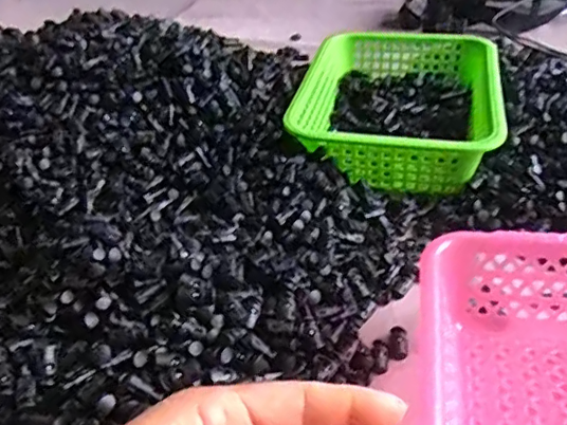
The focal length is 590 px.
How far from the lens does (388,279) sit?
528 millimetres

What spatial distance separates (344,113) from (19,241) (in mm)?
415

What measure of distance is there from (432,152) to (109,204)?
0.32 metres

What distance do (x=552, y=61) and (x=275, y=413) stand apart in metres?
0.71

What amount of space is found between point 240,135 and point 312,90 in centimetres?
12.1

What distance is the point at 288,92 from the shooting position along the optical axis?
713mm

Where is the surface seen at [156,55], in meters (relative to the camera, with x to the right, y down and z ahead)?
(-0.149, -0.183, 0.690)

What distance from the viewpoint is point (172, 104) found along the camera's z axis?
658 mm

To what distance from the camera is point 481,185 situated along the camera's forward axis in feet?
1.98

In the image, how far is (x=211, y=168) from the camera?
0.62 metres

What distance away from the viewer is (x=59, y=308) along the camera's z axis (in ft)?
1.53

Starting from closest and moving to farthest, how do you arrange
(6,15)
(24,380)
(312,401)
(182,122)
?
(312,401)
(24,380)
(182,122)
(6,15)

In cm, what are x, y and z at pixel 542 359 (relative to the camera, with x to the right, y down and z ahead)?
(19.5, 11.1, 44.6)

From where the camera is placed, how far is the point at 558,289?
0.45m

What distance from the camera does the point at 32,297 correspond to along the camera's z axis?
0.48 metres

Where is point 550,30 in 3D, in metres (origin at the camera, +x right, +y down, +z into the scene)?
(0.454, -0.310, 1.007)

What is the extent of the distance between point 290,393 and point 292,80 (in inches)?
21.26

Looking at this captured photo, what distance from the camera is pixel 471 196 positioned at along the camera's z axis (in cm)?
60.1

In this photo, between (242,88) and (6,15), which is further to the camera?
(6,15)

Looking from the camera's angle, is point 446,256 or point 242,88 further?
point 242,88

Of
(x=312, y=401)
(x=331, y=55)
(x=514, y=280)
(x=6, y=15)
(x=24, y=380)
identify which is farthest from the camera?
(x=6, y=15)

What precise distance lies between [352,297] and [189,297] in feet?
0.46

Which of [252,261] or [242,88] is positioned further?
[242,88]
